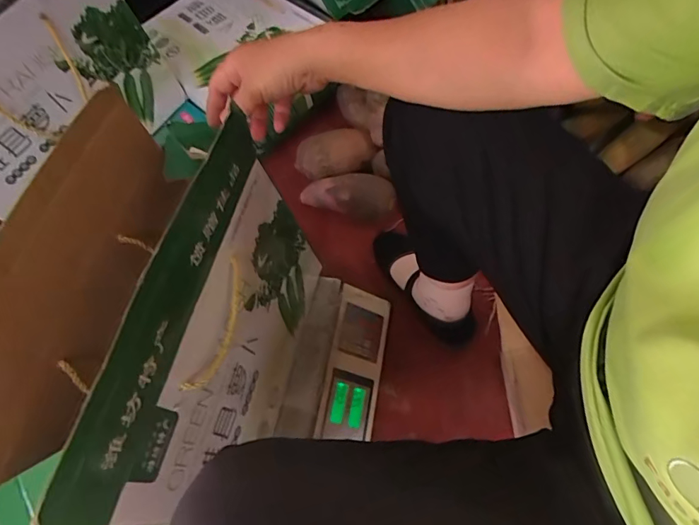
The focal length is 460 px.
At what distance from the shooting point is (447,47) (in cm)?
35.1

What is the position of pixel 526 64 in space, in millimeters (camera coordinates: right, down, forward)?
(135, -150, 337)

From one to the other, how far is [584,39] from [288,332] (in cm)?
46.0

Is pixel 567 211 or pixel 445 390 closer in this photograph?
pixel 567 211

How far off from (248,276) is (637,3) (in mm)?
405

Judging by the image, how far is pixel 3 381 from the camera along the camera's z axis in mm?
389

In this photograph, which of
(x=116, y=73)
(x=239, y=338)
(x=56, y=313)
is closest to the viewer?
(x=56, y=313)

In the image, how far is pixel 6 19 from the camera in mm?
587

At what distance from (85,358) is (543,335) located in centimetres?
44.9

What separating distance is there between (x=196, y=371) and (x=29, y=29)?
509mm

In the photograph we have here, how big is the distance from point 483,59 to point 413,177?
12.7 centimetres

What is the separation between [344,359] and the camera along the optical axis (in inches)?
27.06

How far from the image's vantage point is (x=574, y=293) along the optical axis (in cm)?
40.5

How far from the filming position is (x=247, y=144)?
0.454 metres

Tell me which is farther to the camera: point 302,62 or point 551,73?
point 302,62

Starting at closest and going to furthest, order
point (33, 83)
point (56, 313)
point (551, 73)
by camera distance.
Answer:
point (551, 73)
point (56, 313)
point (33, 83)

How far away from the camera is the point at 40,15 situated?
2.067 feet

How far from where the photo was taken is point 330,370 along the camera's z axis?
2.180 feet

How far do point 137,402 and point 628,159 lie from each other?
0.852 meters

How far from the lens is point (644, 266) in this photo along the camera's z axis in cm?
28.2

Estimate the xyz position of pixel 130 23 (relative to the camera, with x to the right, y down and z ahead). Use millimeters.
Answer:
(-330, -362, 726)

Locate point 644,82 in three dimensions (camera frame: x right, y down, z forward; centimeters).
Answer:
(19.2, -11.7, 28.3)
